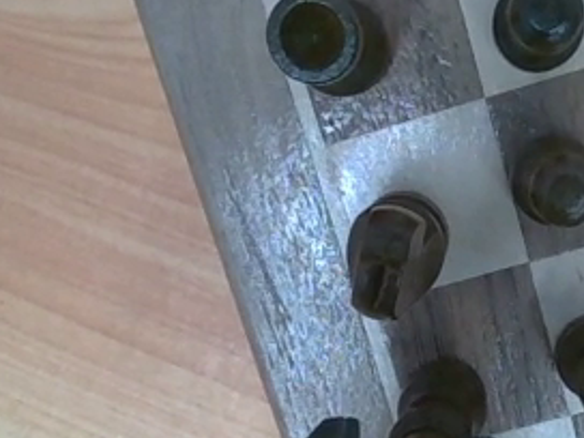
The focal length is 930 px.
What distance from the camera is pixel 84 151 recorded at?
206 millimetres

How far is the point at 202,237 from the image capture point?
20.4 centimetres

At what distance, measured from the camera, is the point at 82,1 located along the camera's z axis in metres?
0.203

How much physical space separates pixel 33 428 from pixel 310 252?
86 mm

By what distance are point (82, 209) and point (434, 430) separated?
0.101m

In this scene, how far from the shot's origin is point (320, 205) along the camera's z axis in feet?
0.569

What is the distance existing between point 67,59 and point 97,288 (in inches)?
1.91

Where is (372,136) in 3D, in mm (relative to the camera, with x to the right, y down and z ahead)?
(15, -15, 170)

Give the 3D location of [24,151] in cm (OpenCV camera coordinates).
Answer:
(-5.6, -1.4, 20.9)

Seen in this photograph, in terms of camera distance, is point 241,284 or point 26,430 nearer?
point 241,284

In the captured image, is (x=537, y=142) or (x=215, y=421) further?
(x=215, y=421)

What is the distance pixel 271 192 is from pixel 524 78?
0.050m

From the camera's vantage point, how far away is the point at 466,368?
0.170 meters

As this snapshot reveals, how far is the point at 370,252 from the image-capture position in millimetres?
136

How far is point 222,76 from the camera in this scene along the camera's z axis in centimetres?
17.4

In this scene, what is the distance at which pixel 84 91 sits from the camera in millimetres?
205

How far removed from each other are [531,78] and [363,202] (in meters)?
0.037

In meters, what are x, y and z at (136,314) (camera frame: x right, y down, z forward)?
(-0.034, 0.021, 0.209)

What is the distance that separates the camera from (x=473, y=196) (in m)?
0.168

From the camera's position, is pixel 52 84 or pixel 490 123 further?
pixel 52 84

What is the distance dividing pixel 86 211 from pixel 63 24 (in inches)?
1.51
